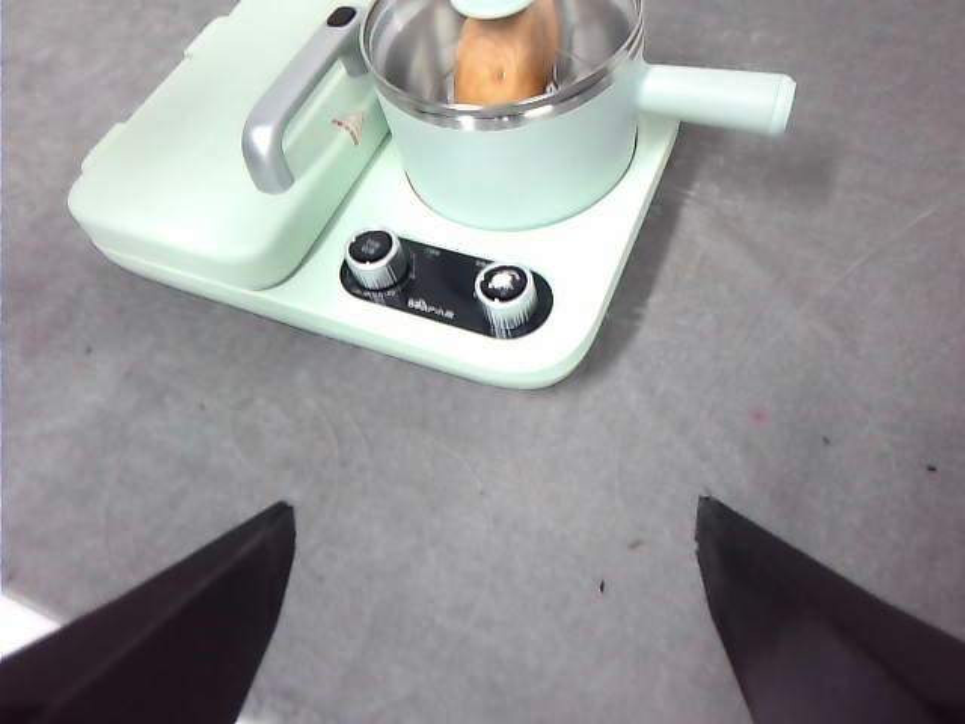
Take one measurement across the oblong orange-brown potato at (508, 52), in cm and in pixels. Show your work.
Real size ≈ 6.0 cm
Endpoints: (457, 52), (555, 52)
Size in the image = 555 - 457 = 98 px
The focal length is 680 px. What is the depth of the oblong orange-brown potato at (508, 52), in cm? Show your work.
Depth = focal length × real size / size in the image = 680 × 6.0 / 98 = 41.6 cm
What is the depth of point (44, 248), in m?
0.55
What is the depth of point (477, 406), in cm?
42.2
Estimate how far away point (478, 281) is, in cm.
37.7
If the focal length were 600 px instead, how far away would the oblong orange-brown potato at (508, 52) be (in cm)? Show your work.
Depth = focal length × real size / size in the image = 600 × 6.0 / 98 = 36.7 cm
